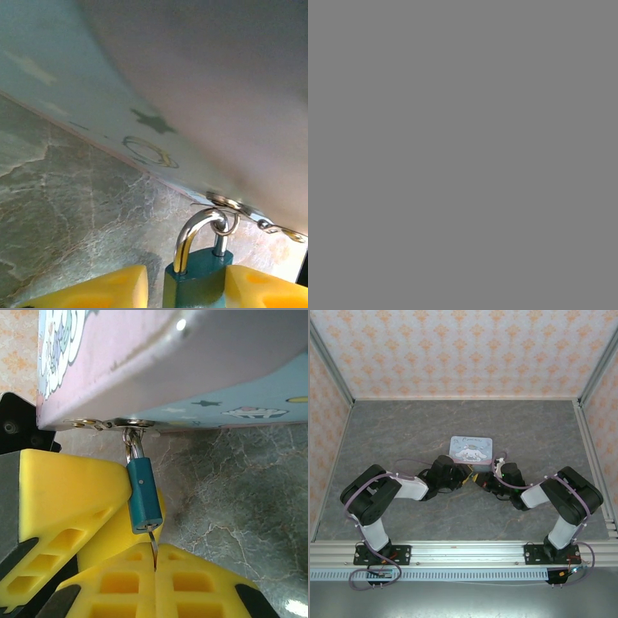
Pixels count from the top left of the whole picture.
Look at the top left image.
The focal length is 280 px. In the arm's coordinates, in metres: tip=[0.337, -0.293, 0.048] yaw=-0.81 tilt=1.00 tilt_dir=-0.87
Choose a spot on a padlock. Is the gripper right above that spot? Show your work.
Padlock: pixel (196, 295)
Spot straight below the gripper: (185, 278)
Error right in the picture ≈ -0.001 m
Error up in the picture ≈ -0.004 m
Picture right, in the arm's axes = (cos(yaw), sin(yaw)) = (cos(-0.81), sin(-0.81)) = (0.689, -0.724)
Picture up, in the arm's axes = (-sin(yaw), cos(yaw)) = (0.724, 0.689)
Move = error right × picture right + error up × picture up = -0.001 × (0.689, -0.724) + (-0.004) × (0.724, 0.689) = (-0.004, -0.002) m
Goal = tip + move = (0.337, -0.293) + (-0.004, -0.002) = (0.333, -0.295) m
Distance to move = √((-0.004)² + (-0.002)²) = 0.004 m
Lined up (within 0.02 m)? 0.004 < 0.02, so yes
